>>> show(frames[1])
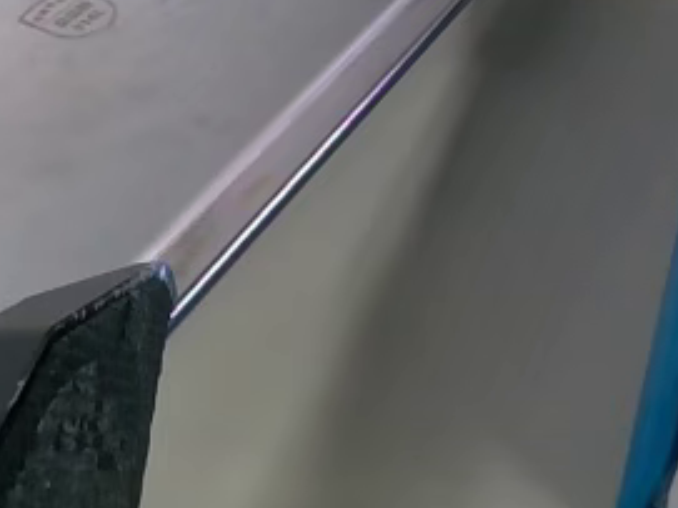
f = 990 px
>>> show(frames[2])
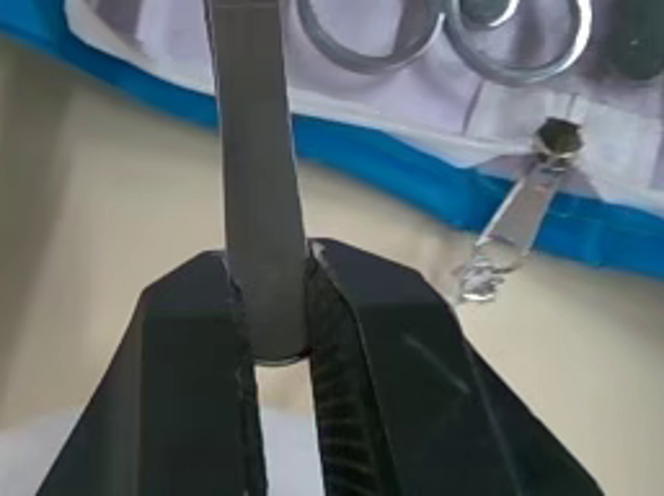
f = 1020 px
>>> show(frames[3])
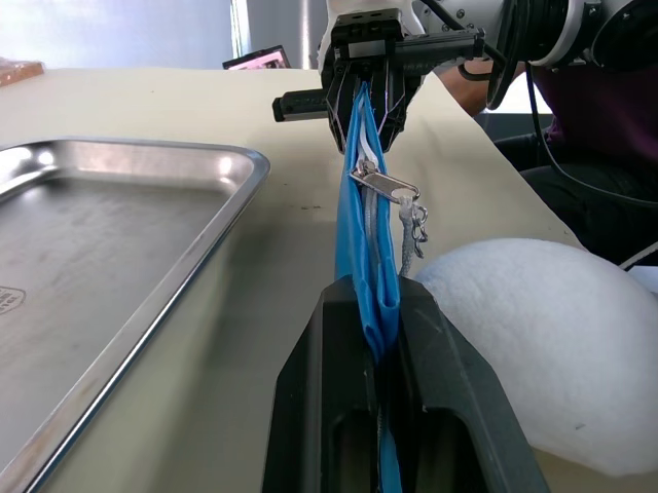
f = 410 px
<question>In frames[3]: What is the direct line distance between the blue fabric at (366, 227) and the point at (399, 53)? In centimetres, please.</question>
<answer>Looks like 14.9cm.</answer>
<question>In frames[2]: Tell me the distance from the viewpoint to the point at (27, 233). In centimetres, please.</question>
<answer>About 14.7cm from the camera.</answer>
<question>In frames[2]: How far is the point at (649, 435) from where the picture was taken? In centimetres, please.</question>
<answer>Roughly 15.3cm from the viewpoint.</answer>
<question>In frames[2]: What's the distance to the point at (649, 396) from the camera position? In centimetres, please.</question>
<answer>Its depth is about 15.5cm.</answer>
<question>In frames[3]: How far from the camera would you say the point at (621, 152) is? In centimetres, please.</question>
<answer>Close to 78.1cm.</answer>
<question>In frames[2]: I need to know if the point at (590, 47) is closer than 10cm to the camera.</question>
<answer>No</answer>
